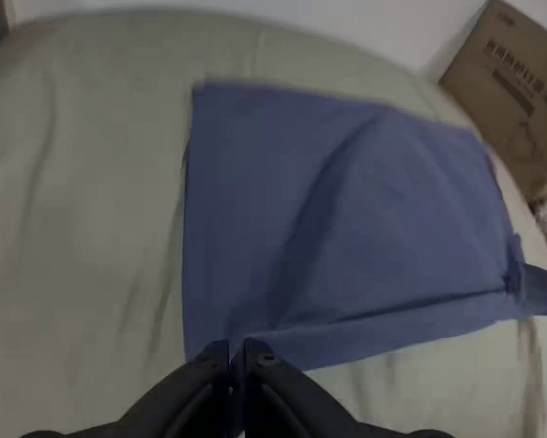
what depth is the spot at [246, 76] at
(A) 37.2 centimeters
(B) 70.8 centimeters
(A) 37.2 centimeters
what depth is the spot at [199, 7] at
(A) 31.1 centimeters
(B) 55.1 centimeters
(B) 55.1 centimeters
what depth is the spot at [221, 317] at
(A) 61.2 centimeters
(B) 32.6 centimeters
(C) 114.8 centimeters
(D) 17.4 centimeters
(D) 17.4 centimeters
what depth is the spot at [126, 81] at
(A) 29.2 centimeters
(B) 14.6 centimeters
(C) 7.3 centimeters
(A) 29.2 centimeters
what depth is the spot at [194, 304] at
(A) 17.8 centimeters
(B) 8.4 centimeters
(A) 17.8 centimeters
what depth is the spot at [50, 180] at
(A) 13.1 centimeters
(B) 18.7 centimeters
(B) 18.7 centimeters
